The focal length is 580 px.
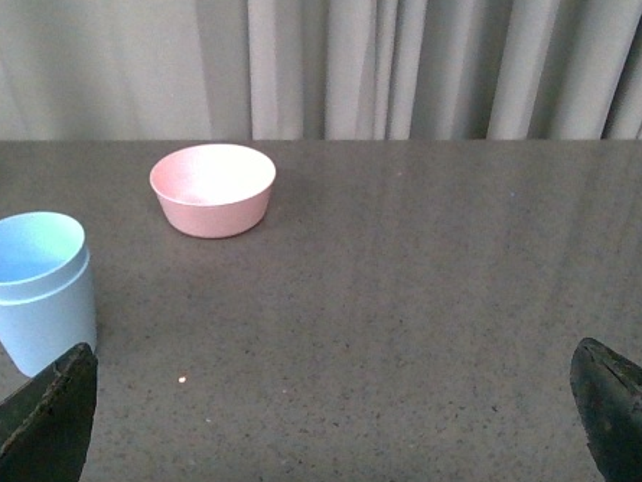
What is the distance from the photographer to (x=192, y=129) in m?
0.713

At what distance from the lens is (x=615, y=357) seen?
0.312ft

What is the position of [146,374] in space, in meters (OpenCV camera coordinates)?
(-0.122, 0.093, 0.397)

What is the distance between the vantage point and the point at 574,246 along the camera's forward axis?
54.6cm

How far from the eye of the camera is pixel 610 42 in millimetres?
651

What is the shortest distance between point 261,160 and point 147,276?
16.9cm

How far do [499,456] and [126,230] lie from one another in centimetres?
37.9

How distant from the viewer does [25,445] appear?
0.242 feet

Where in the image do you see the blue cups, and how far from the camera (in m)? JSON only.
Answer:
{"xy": [29, 287], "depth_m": 0.336}

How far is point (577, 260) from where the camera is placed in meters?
0.529

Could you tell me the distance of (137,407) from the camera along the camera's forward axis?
1.225ft

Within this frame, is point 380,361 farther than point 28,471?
Yes

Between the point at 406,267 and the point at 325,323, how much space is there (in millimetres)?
104

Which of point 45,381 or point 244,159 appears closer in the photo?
point 45,381

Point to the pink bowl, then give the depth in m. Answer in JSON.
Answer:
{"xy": [212, 189], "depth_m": 0.602}

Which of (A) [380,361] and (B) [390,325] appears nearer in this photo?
(A) [380,361]

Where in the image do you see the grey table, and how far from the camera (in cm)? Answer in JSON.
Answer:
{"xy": [430, 309], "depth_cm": 46.5}

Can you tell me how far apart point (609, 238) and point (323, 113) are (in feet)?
1.156

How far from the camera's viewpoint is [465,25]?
0.653 metres

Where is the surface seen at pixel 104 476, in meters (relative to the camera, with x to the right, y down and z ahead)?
(-0.128, 0.139, 0.332)
